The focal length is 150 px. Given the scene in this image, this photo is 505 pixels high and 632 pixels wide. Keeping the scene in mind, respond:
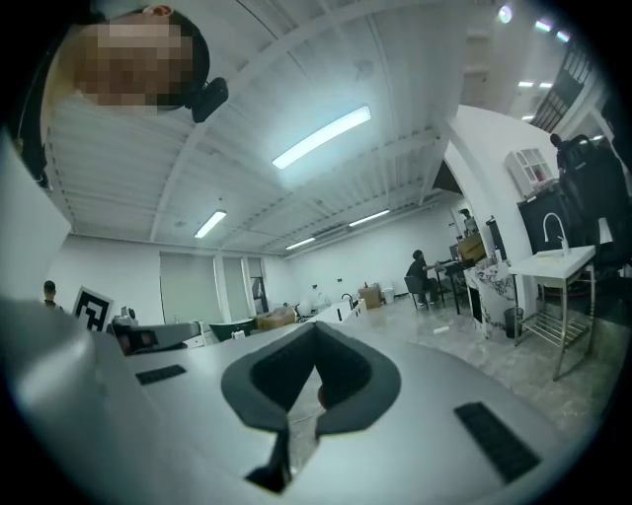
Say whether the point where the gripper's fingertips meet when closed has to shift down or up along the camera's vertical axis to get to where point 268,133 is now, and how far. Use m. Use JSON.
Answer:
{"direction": "up", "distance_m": 1.332}

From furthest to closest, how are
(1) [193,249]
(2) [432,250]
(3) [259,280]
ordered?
1. (3) [259,280]
2. (2) [432,250]
3. (1) [193,249]

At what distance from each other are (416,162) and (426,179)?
21.08 inches

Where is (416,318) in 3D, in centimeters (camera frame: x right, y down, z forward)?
(184.8, 125.0, 225.5)

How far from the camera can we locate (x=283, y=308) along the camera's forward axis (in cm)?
392.6

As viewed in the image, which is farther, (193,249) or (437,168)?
(193,249)

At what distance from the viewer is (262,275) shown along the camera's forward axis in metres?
4.99

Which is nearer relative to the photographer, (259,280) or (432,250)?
(432,250)

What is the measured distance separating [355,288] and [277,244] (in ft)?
9.43

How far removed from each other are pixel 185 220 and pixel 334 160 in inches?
113.03

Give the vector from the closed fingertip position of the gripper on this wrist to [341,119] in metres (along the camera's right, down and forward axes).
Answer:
(0.246, -1.227, 0.970)

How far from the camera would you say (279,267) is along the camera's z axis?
542.5 centimetres

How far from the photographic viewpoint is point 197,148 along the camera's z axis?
1196 mm

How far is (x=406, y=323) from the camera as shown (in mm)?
2226

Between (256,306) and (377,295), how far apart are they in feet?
12.46

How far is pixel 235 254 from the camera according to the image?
424.2cm

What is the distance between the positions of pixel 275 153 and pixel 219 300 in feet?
12.24

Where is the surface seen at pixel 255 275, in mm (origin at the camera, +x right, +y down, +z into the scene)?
(-2014, 885, 4792)

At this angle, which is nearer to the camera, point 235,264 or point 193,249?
point 193,249

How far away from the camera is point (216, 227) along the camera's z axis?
2.90 meters

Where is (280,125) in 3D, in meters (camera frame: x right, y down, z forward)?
(-0.361, -1.330, 1.298)

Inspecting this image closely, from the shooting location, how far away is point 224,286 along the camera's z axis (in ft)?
12.02

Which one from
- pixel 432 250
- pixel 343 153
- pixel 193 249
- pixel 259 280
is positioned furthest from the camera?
pixel 259 280

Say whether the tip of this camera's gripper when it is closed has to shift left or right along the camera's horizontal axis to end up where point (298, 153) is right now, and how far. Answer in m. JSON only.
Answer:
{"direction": "left", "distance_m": 0.160}

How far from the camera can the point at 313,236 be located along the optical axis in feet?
15.16

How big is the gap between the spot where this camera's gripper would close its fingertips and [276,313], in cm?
418.0

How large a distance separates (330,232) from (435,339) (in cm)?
368.7
